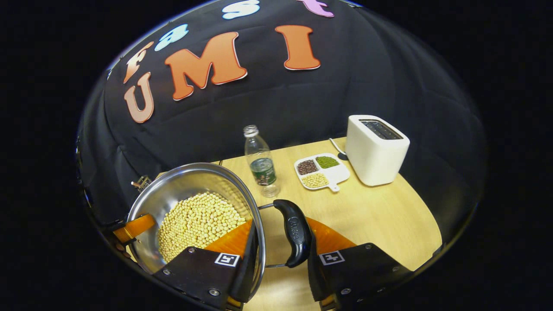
Which is at a greater distance from the camera, the spot at (360, 87) or the spot at (229, 175)?
the spot at (360, 87)

Compare the depth of the spot at (339, 220) and the spot at (336, 178); which is closer to the camera?
the spot at (339, 220)

please estimate depth for the spot at (175, 78)
approx. 354 mm

I'd like the distance from the camera to the spot at (324, 217).
approx. 280 mm

